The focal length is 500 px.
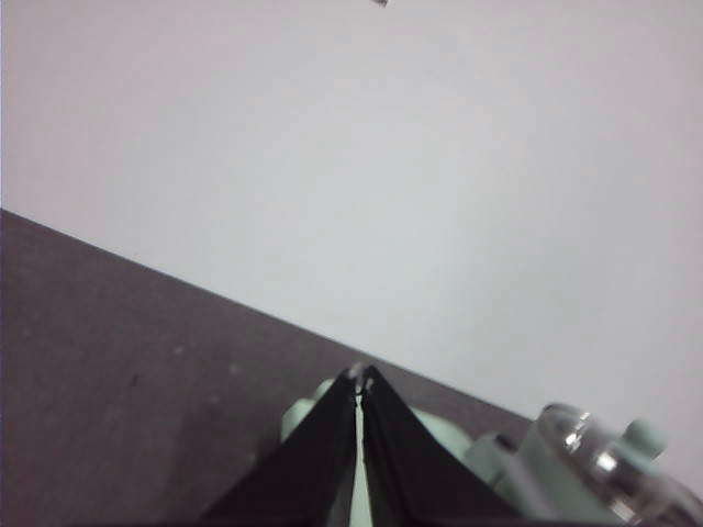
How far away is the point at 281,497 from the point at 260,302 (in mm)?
708

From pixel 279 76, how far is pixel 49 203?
35.0 cm

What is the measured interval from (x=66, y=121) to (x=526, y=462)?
0.663 metres

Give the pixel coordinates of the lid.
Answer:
(599, 462)

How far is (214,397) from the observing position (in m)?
0.499

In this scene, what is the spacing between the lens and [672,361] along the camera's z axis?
950 millimetres

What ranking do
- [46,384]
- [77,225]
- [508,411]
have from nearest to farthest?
[46,384], [77,225], [508,411]

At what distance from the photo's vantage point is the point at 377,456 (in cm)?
9.2

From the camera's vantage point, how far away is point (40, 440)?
34.9 centimetres

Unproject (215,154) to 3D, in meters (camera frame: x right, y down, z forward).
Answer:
(-0.199, -0.151, 0.689)

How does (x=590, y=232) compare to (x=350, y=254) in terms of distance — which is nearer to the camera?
(x=350, y=254)

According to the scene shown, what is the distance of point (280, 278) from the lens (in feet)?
2.489

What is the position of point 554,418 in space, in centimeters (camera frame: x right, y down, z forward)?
(17.8, 14.3, 46.0)

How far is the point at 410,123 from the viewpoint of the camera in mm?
726

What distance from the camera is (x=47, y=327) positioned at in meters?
0.471

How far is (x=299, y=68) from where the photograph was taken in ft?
2.219

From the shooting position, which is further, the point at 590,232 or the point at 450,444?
the point at 590,232

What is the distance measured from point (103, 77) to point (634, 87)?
2.488 feet
